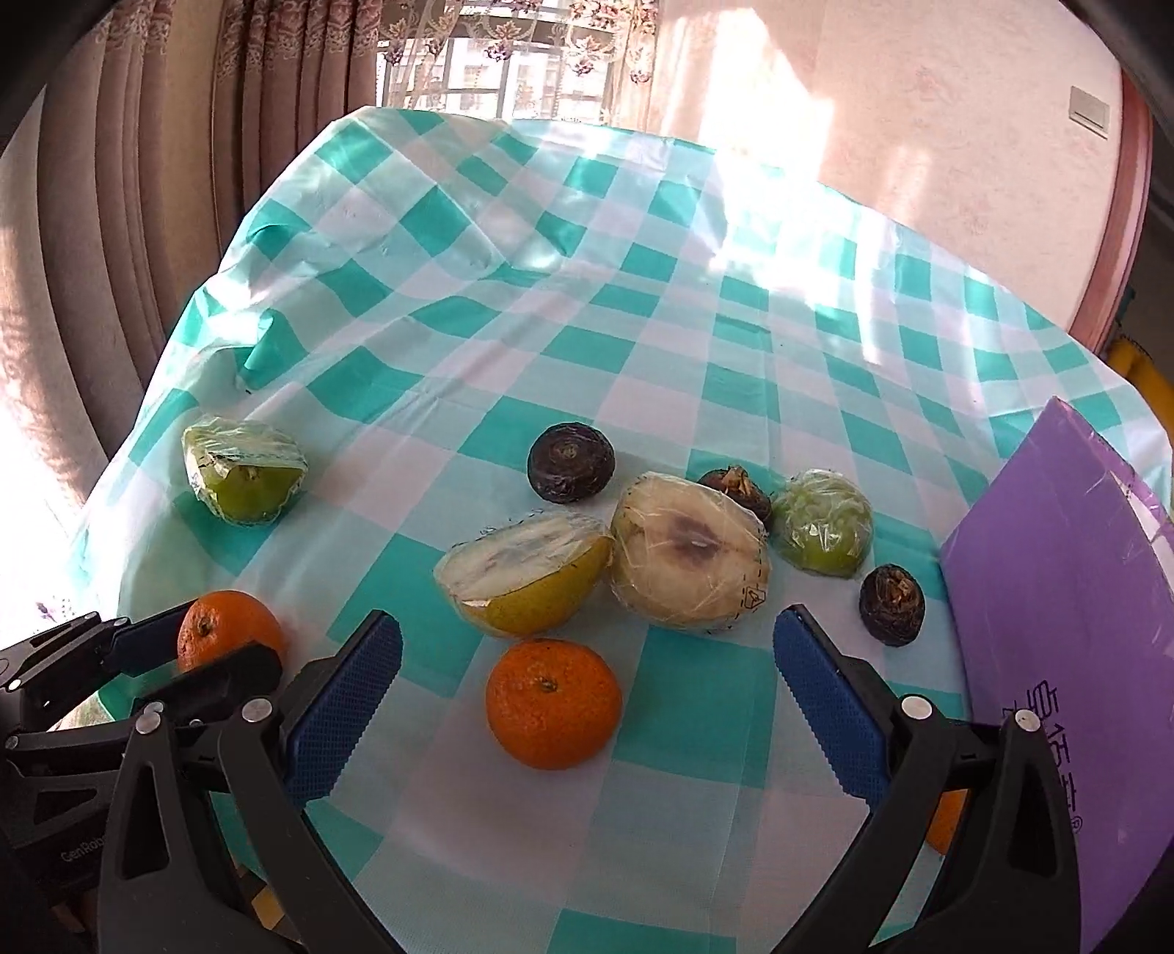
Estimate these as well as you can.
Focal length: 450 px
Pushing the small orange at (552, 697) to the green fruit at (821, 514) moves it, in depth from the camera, farther
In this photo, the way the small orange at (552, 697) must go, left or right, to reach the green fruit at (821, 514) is right.
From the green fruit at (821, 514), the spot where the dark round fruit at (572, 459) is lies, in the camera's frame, 11 centimetres to the left, 2 centimetres up and 1 centimetre forward.
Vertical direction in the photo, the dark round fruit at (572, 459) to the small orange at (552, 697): down.
